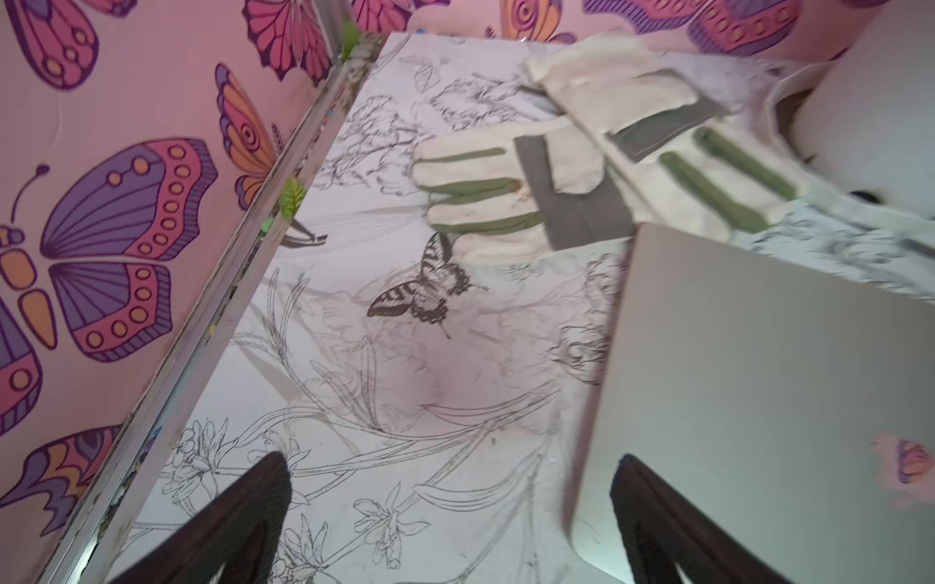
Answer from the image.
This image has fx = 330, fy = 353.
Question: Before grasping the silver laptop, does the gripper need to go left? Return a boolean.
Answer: False

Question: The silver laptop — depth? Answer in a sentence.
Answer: Its depth is about 20.4 cm.

